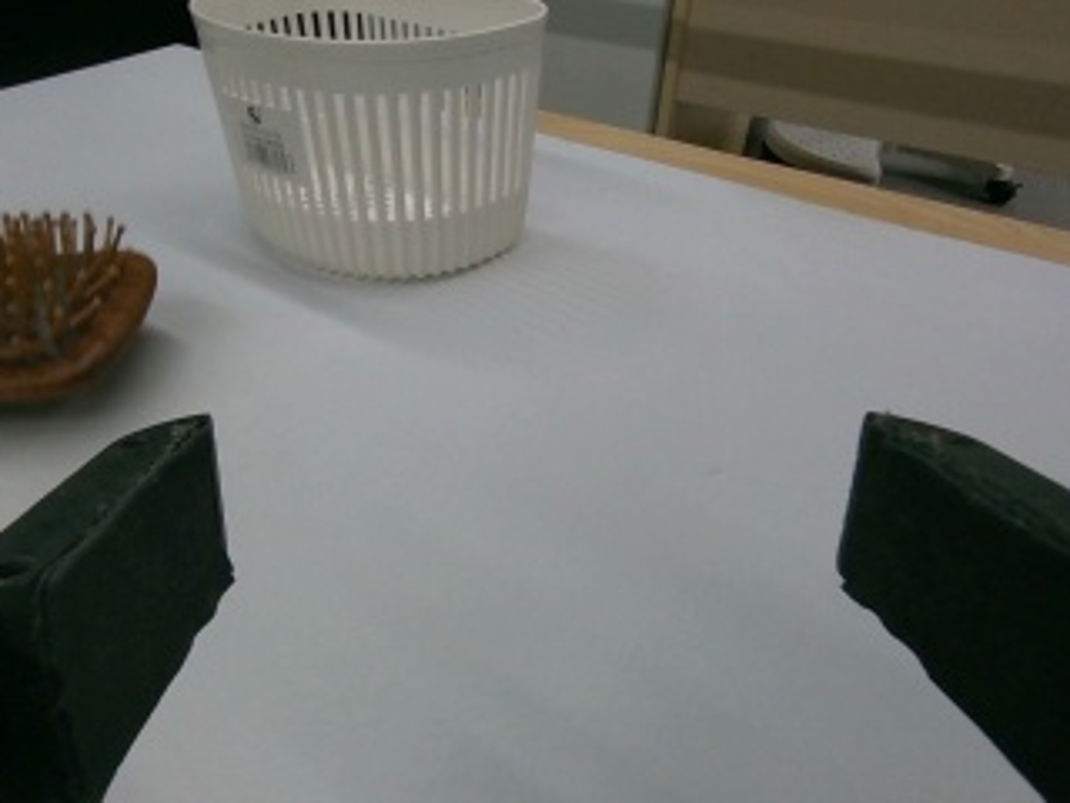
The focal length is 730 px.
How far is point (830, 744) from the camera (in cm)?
16.3
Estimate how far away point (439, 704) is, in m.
0.171
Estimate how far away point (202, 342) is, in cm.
28.7
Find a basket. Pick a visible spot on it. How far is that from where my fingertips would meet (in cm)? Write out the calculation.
Where the fingertips would meet: at (527, 443), depth ≈ 11.2 cm
Basket: at (372, 135), depth ≈ 27.6 cm
Forward = object depth - fingertip depth = 27.6 - 11.2 = 16.4 cm
Right of the fingertips ≈ -4.6 cm
Down from the fingertips ≈ -10.7 cm
Straight-line distance = √(forward² + right² + down²) = √(16.4² + (-4.6)² + (-10.7)²) = 20.1 cm
